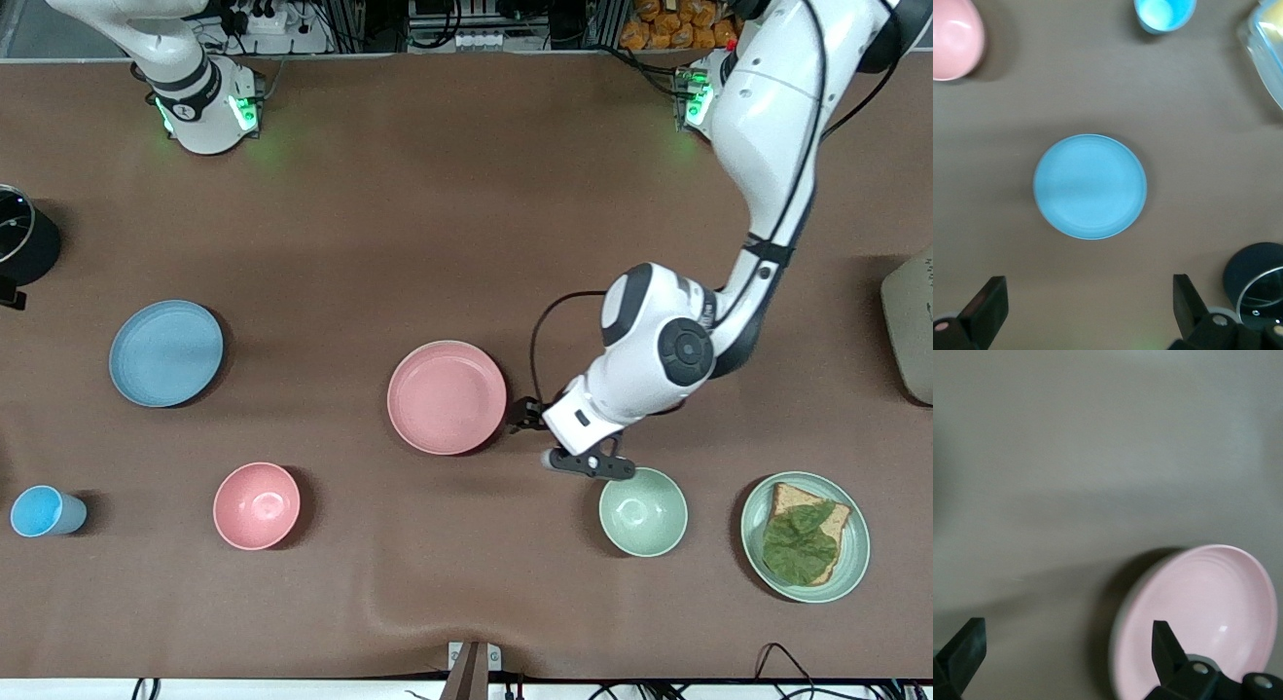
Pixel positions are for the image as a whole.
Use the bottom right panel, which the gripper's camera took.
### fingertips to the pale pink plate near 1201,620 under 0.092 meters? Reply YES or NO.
NO

